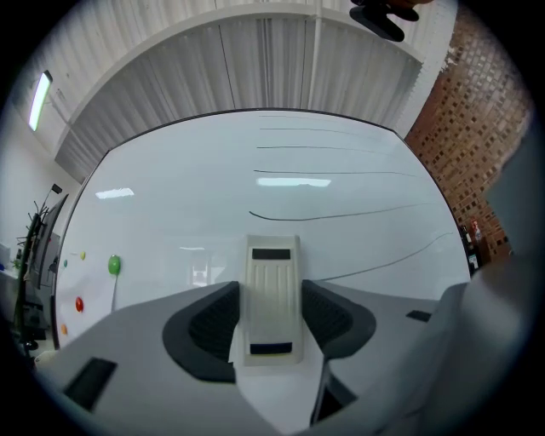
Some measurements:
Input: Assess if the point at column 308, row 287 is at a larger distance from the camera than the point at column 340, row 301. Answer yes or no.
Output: yes
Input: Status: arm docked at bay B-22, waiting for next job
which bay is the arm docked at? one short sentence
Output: The arm is docked at bay B-22.
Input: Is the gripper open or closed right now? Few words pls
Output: closed around an object
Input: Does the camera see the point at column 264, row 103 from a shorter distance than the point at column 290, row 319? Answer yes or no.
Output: no
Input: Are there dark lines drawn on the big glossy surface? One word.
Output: Yes
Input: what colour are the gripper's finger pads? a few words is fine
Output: black
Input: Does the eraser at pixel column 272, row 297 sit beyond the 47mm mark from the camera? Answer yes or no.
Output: yes
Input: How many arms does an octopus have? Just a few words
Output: eight arms
